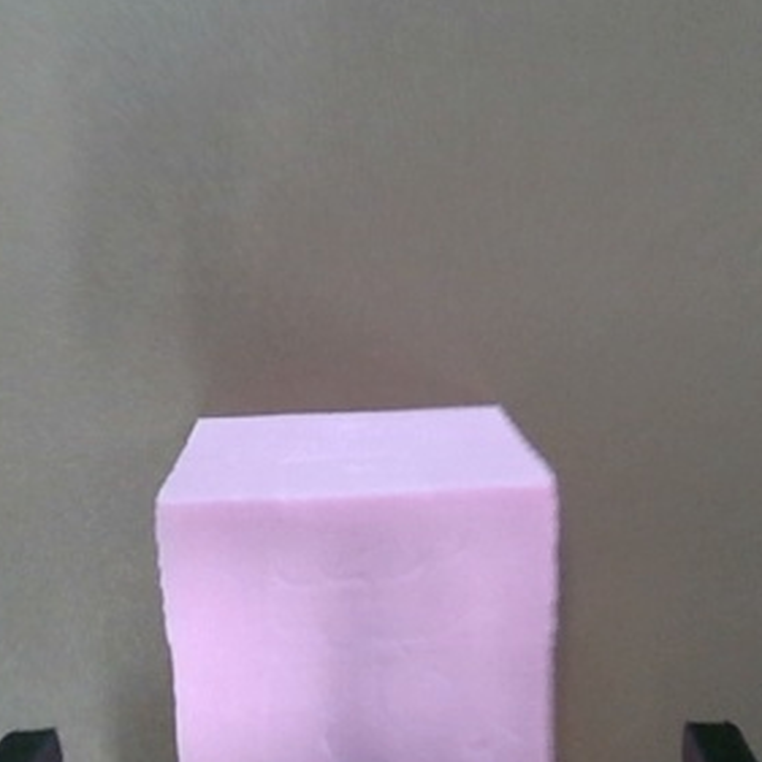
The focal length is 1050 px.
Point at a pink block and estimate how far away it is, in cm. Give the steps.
Location: (356, 559)
Endpoints: (170, 639), (555, 622)
Span in pixels = sqrt((555 - 170)^2 + (639 - 622)^2) = 385 px
Physical span ≈ 5.9 cm
Distance = focal length * physical span / span in pixels = 1050 * 5.9 / 385 = 16.1 cm
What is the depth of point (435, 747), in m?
0.165
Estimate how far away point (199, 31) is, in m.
0.203
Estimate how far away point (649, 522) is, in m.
0.229
